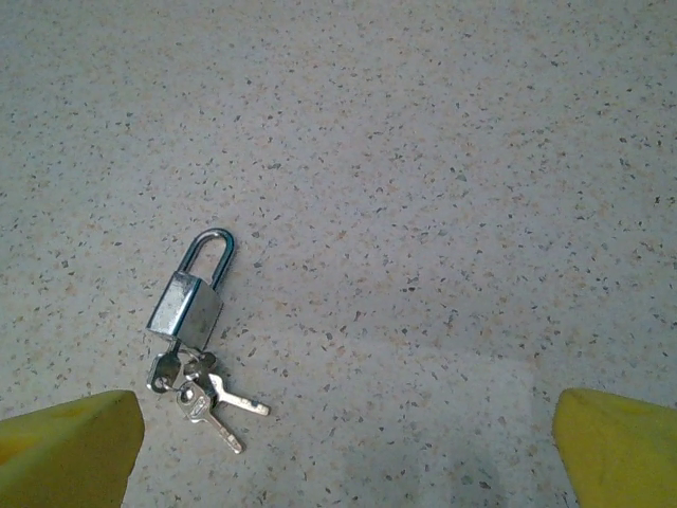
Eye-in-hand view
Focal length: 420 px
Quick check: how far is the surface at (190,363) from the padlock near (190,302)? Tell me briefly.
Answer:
~3.0 centimeters
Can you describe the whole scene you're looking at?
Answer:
A silver padlock with its shackle closed lies on a pale, speckled surface, with a small bunch of metal keys at its lower end. Two yellow gripper fingers show at the bottom left and bottom right corners. The rest of the surface is clear.
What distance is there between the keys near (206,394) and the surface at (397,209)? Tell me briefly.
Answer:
My estimate is 12.4 centimeters.
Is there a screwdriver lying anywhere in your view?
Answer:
No, I don't see a screwdriver.
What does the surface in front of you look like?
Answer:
Pale with small dark and tan speckles
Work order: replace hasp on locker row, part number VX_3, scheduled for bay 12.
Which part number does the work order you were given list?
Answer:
The work order lists part number VX_3.
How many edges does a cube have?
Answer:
Twelve edges
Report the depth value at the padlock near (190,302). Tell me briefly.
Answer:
That's 16.7 centimeters.
